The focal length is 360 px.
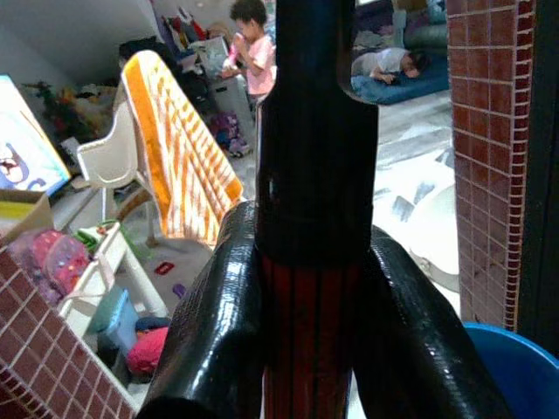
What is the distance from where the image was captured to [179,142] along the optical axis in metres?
1.17

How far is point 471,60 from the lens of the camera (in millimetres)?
542

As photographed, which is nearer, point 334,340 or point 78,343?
point 334,340

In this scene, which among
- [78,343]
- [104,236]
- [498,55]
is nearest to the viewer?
[498,55]

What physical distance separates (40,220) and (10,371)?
21.15 inches

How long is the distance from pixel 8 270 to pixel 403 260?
0.73m

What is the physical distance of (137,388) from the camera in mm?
1001

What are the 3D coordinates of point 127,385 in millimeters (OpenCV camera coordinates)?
(-450, 503, 1013)

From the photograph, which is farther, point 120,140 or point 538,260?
point 120,140

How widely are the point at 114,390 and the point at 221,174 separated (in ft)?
2.49

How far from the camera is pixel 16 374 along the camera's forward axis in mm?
556

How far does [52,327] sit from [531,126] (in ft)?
2.88

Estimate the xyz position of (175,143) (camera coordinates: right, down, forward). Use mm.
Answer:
(-353, -221, 1152)

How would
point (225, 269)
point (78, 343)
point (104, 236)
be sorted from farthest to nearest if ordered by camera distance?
1. point (104, 236)
2. point (78, 343)
3. point (225, 269)

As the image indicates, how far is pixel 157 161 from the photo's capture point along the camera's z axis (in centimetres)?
110.9

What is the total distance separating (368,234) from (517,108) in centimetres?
54.8

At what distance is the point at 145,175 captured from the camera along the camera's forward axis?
3.696 feet

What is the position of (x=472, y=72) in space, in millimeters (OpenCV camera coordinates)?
(297, -218, 546)

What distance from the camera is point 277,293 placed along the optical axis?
2.59 inches

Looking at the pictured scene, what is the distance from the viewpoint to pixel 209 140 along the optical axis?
1.28 meters

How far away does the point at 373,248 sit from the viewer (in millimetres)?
69

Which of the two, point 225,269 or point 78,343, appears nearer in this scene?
point 225,269
